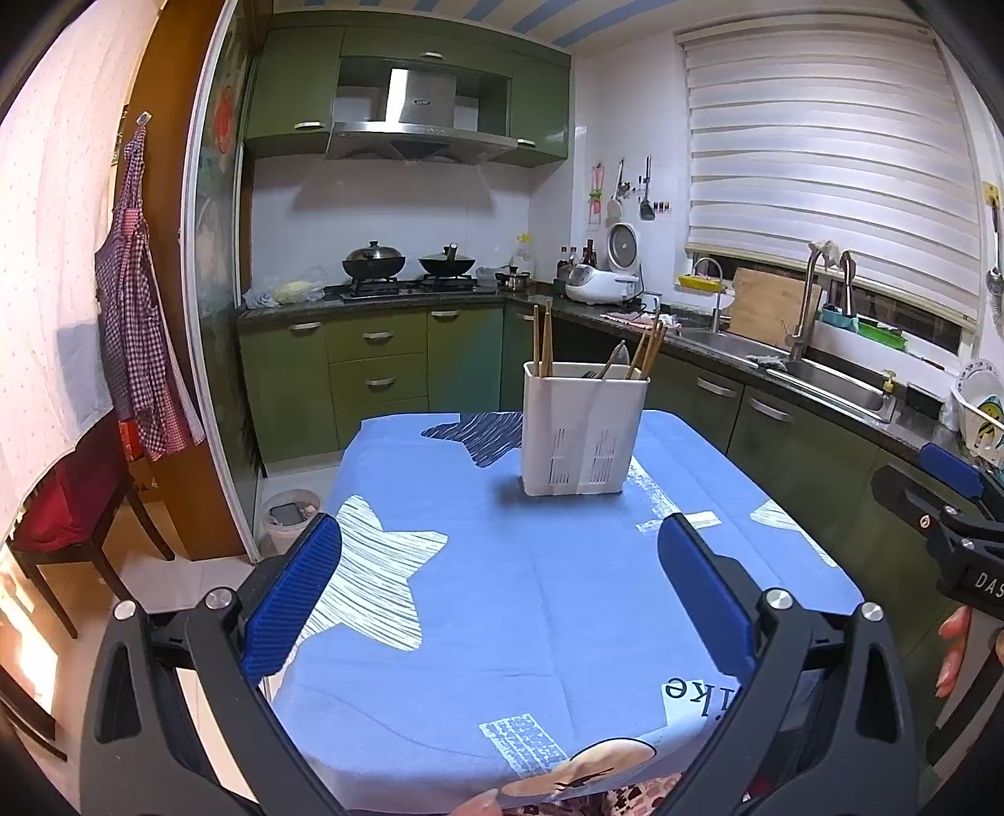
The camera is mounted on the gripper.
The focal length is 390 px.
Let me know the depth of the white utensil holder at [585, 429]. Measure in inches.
17.4 inches
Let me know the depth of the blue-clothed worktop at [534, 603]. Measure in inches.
12.6 inches
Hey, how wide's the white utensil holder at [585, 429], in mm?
139 millimeters
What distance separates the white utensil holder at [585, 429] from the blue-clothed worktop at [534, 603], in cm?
20.8 centimeters
